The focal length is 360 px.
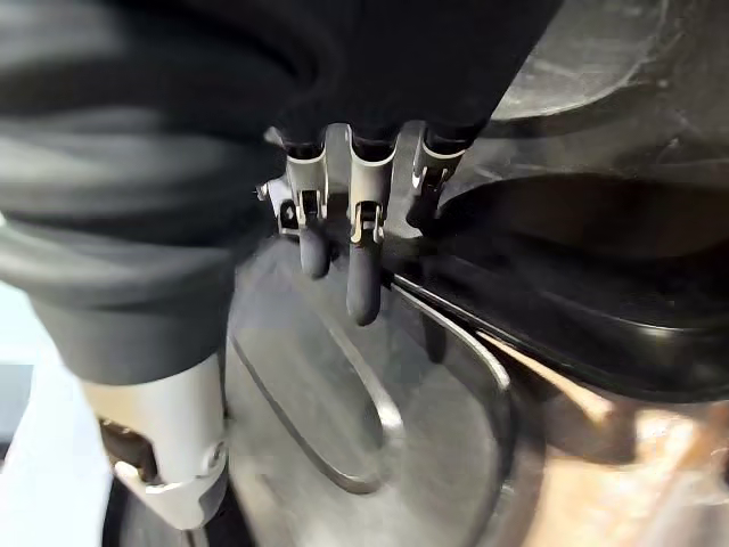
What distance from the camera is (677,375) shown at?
0.319 feet

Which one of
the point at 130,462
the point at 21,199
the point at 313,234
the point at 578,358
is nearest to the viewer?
the point at 21,199

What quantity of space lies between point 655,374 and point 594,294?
2.7 centimetres

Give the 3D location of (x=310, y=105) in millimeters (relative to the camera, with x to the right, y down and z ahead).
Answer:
(-8, -39, 77)

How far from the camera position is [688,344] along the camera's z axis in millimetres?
96

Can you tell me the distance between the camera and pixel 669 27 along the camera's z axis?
0.374 ft

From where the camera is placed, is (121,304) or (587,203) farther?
(587,203)

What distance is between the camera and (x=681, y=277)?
10.1 centimetres

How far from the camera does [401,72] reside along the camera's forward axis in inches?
2.74

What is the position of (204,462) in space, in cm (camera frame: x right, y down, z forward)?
(-3.2, 3.8, 8.1)

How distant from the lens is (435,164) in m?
0.123

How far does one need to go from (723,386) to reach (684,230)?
46mm

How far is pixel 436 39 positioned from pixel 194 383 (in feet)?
0.256

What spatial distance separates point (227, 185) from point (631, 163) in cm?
13.5

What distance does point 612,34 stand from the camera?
0.411 feet

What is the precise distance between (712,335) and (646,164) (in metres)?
0.060

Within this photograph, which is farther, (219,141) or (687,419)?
(687,419)

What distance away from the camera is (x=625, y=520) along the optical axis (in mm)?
114

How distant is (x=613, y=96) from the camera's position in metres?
0.126

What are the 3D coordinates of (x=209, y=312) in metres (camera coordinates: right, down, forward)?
(-0.025, 0.004, 0.066)

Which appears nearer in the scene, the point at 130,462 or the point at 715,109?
the point at 130,462

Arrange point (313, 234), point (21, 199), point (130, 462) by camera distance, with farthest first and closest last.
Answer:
point (313, 234), point (130, 462), point (21, 199)

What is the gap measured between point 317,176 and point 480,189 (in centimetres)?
6.7
